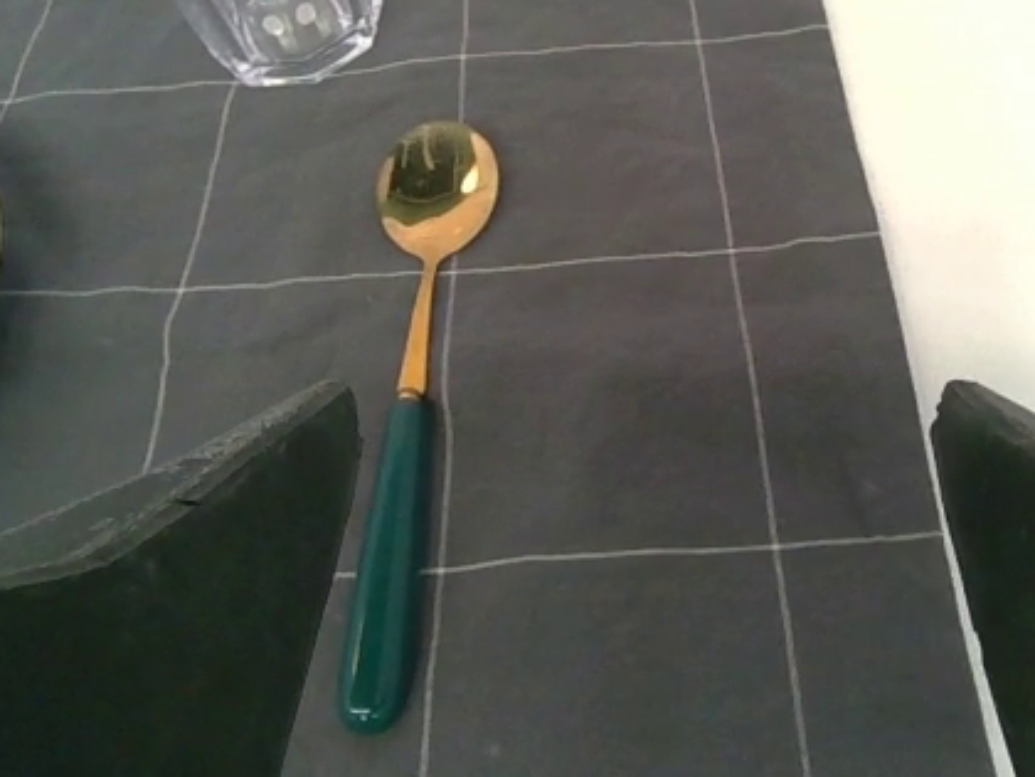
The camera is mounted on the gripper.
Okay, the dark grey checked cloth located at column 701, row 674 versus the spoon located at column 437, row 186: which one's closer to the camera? dark grey checked cloth
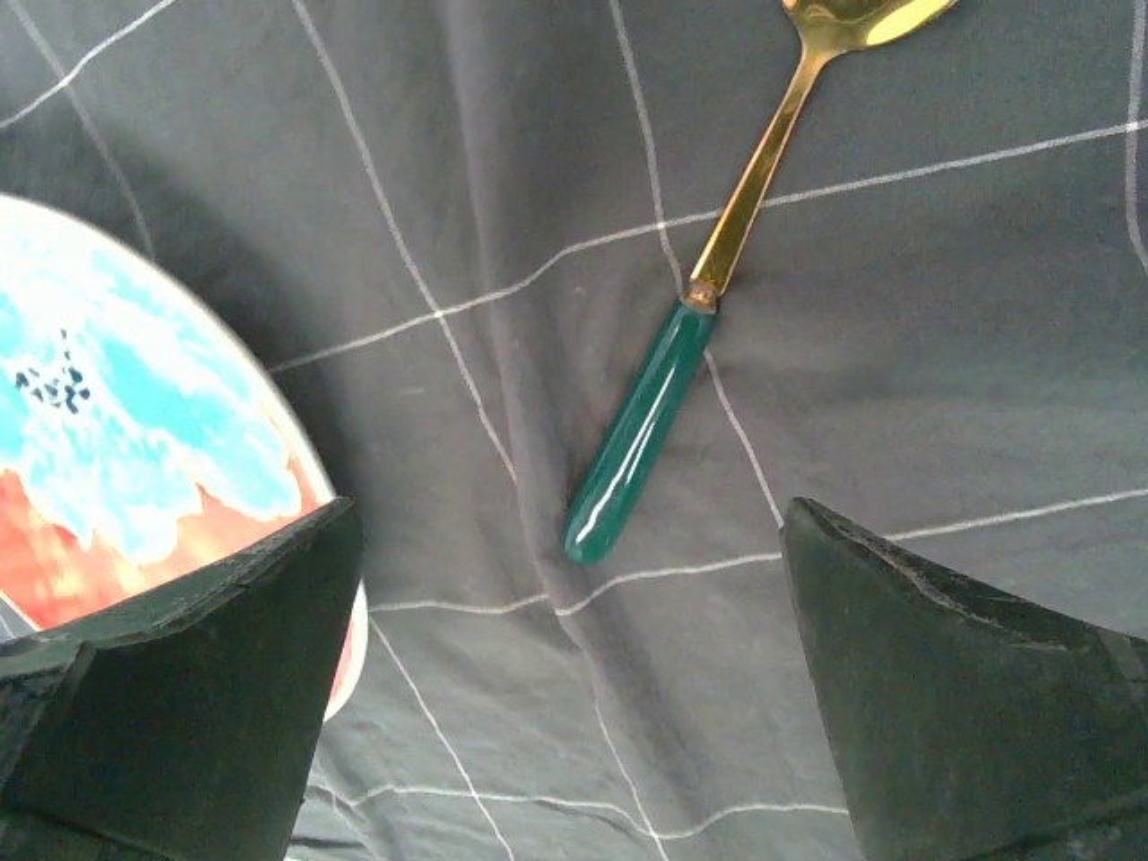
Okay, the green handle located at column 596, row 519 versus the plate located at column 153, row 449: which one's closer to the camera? green handle
